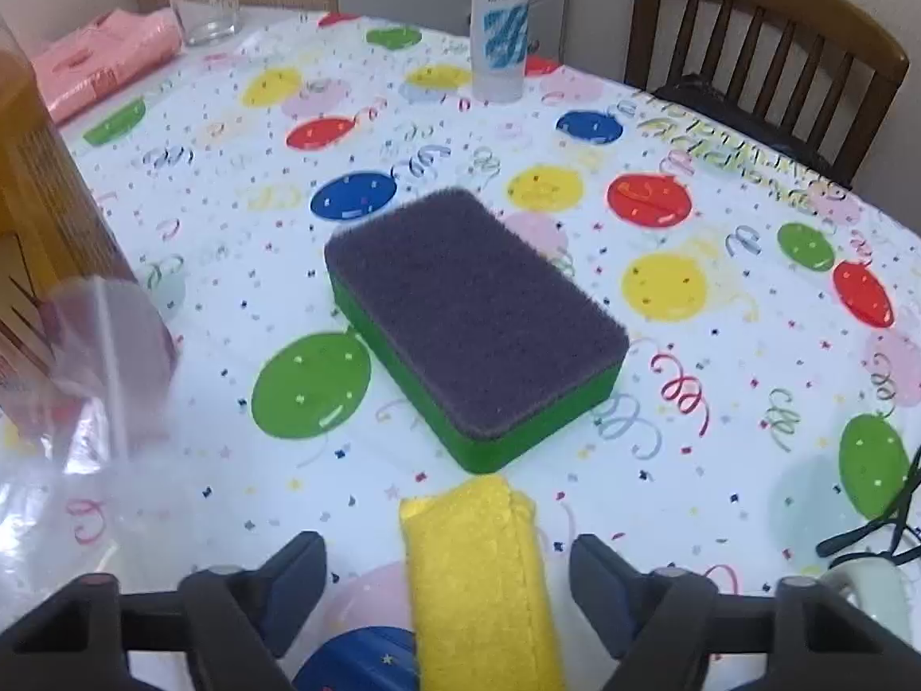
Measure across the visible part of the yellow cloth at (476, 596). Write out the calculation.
Real size ≈ 3.8 cm
Opposite edges: (411, 604), (545, 589)
Size in pixels = √((545 - 411)² + (604 - 589)²) = 135 px
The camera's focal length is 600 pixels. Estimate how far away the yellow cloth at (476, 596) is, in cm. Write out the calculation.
Depth = focal length · real size / size in pixels = 600 · 3.8 / 135 = 16.9 cm
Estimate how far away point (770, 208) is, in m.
0.283
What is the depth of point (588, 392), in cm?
20.0
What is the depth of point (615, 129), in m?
0.321
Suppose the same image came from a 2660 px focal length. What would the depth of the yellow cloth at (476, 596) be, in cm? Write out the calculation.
Depth = focal length · real size / size in pixels = 2660 · 3.8 / 135 = 74.9 cm
